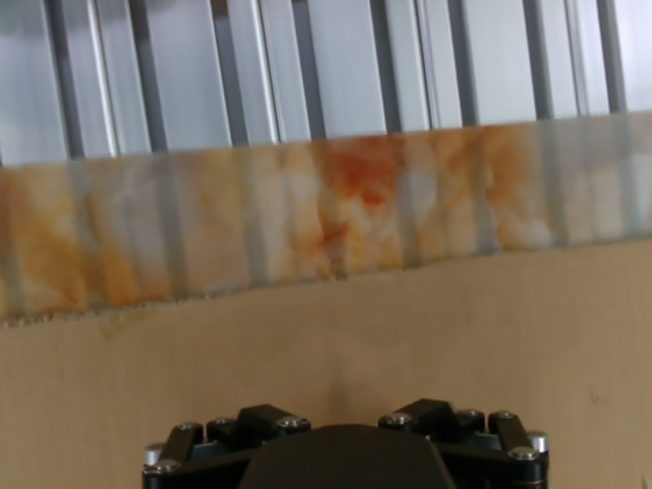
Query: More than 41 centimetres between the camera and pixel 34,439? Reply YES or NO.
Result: NO
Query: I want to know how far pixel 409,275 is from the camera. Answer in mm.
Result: About 317 millimetres.
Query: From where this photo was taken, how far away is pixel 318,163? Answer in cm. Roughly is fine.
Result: Looks like 32 centimetres.
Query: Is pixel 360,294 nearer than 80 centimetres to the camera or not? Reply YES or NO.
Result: YES
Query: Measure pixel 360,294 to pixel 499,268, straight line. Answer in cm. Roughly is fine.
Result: Close to 7 centimetres.
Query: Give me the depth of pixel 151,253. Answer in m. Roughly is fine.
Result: Depth: 0.31 metres.
